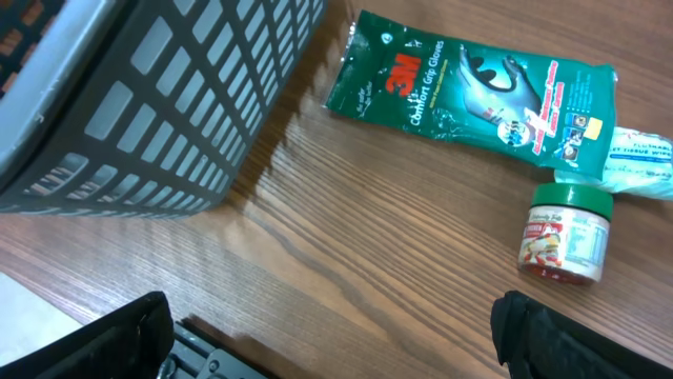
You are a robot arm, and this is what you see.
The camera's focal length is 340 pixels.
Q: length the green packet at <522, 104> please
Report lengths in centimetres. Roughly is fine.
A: 30 centimetres
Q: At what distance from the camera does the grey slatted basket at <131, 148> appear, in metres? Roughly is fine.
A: 0.18 metres
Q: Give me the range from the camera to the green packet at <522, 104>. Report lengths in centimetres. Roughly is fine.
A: 37 centimetres
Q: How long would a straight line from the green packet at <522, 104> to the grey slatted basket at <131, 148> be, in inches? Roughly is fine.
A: 14 inches
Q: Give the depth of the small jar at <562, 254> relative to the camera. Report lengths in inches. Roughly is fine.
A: 12 inches
